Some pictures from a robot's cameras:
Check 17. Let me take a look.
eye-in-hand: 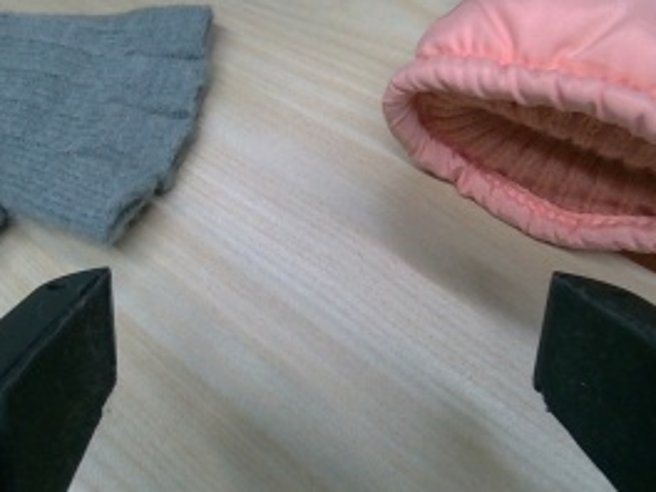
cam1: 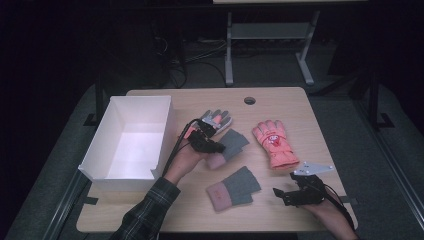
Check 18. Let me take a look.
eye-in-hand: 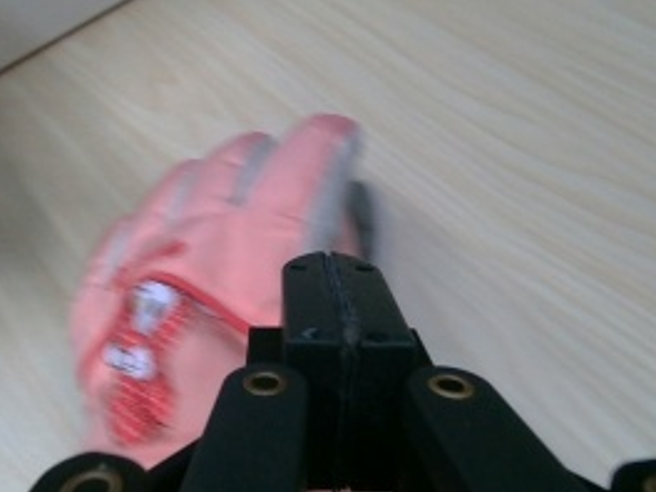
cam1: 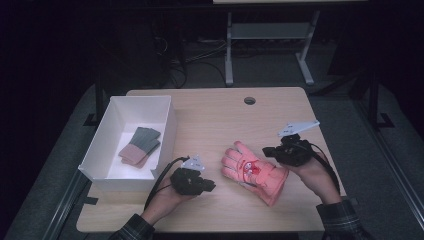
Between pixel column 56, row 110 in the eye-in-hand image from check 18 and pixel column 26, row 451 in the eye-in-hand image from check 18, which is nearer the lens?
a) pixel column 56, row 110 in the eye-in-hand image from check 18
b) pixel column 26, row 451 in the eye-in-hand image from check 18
b)
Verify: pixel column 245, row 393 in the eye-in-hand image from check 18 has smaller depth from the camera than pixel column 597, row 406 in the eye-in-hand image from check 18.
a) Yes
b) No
a)
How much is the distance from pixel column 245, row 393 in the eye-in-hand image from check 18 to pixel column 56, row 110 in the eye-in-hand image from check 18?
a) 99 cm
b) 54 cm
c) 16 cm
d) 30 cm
d)
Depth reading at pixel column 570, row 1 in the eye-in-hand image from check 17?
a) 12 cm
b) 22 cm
a)
